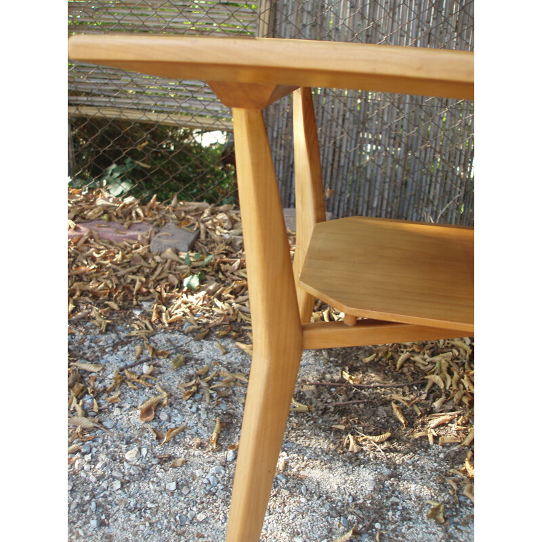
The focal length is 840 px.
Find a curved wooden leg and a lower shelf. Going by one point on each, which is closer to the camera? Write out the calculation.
Curved wooden leg: at (305, 189), depth: about 139.7 cm
Lower shelf: at (394, 271), depth: about 117.2 cm
Comparison: 117.2 < 139.7
Closer: lower shelf
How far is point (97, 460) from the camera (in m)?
1.31
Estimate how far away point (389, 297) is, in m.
1.10
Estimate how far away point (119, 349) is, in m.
1.59
